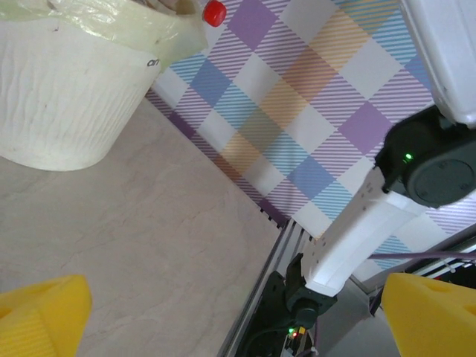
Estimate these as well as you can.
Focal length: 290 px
Which direction and how far sideways to align the fingertips with the red cap?
(a) right 2.3 cm (b) left 2.3 cm
(b)
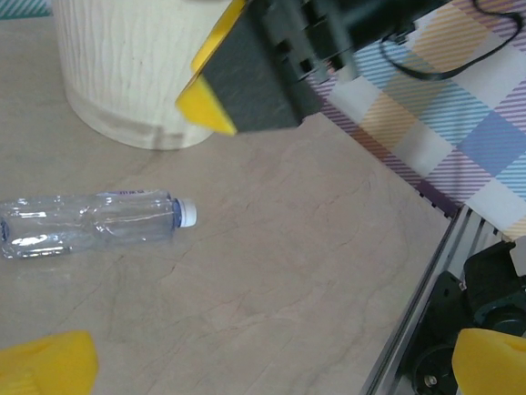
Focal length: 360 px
Which direction and how far sideways to align the fingertips with the white cap?
(a) right 9.3 cm (b) left 9.3 cm
(b)
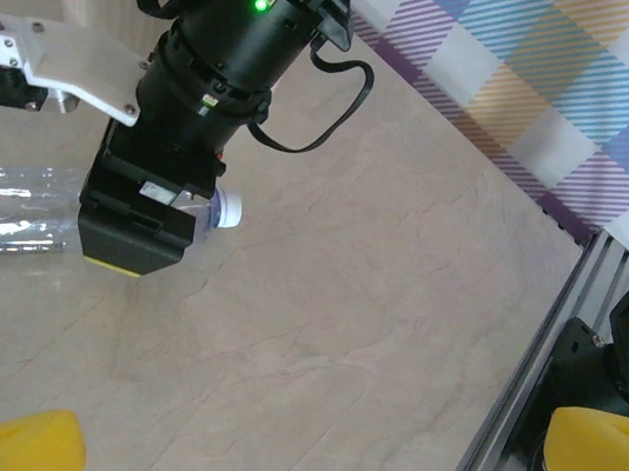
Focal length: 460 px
Which direction and how far sideways to align the fingertips with the white cap?
(a) left 6.0 cm (b) right 6.0 cm
(a)
